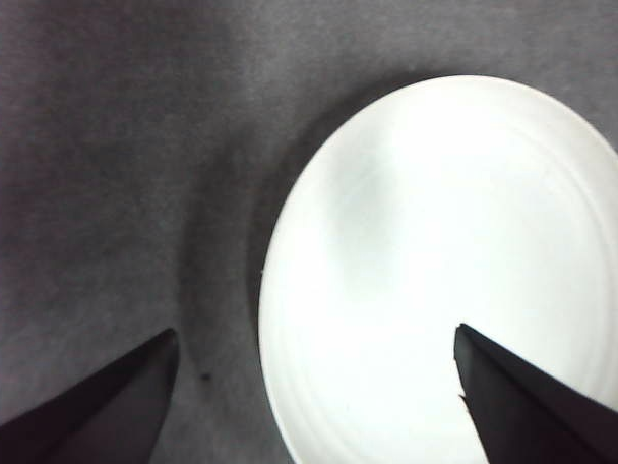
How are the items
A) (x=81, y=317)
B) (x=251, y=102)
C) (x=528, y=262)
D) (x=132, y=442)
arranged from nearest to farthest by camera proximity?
(x=132, y=442), (x=81, y=317), (x=251, y=102), (x=528, y=262)

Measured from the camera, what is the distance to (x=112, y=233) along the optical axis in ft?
0.598

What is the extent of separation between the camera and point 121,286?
182 millimetres

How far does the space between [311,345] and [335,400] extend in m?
0.026

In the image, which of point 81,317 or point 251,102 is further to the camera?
point 251,102

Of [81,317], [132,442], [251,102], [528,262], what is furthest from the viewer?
[528,262]

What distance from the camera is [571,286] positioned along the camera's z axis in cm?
23.2

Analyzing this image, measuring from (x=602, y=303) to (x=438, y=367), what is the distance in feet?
0.315

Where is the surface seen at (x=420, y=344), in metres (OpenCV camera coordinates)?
(0.052, 0.052, 0.213)

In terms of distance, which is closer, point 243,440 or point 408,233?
point 243,440

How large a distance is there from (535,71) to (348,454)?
0.210 metres

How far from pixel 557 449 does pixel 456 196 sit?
0.157 m

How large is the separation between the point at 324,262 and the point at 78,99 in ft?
0.382

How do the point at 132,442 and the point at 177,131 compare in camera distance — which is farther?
the point at 177,131

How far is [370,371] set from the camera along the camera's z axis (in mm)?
206

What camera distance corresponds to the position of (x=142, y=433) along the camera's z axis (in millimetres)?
104

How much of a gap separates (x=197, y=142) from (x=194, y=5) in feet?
0.190

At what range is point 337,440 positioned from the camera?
7.55 inches

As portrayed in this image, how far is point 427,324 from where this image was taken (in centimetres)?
21.5

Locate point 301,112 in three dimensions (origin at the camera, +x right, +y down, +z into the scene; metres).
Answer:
(-0.003, -0.054, 0.206)

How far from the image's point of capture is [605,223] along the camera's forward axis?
0.764 ft

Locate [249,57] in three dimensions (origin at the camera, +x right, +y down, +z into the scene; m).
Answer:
(-0.026, -0.075, 0.200)

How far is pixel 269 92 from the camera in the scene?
7.96 inches
